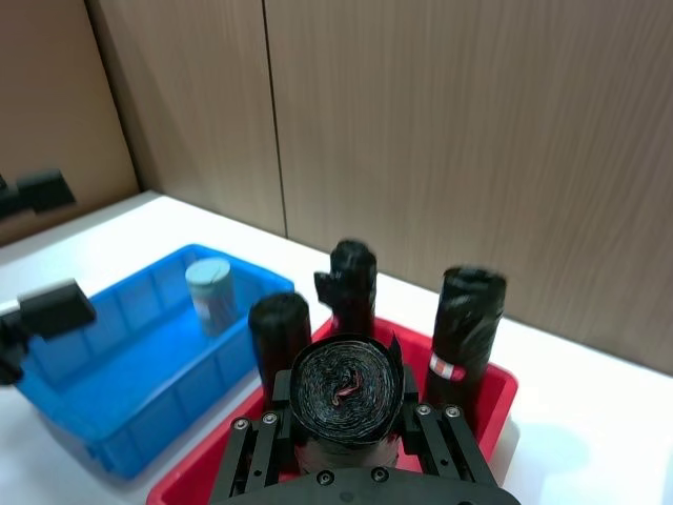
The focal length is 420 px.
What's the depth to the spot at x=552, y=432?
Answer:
37.6 centimeters
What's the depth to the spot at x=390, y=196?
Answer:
52.7 centimeters
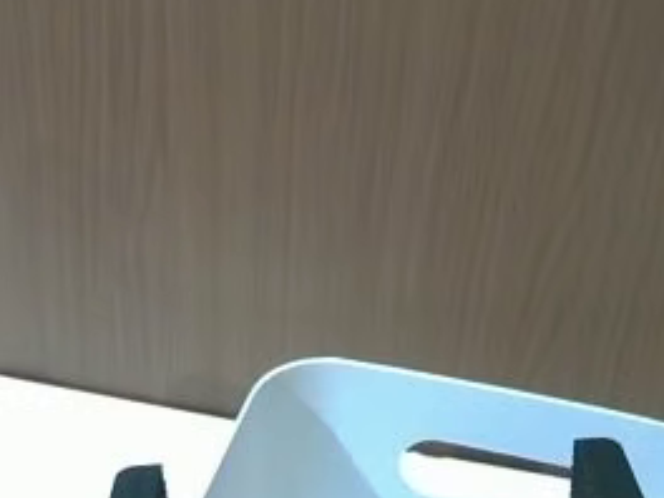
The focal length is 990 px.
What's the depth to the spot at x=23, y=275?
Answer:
50.7 centimeters
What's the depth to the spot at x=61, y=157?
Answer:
46.5 centimeters
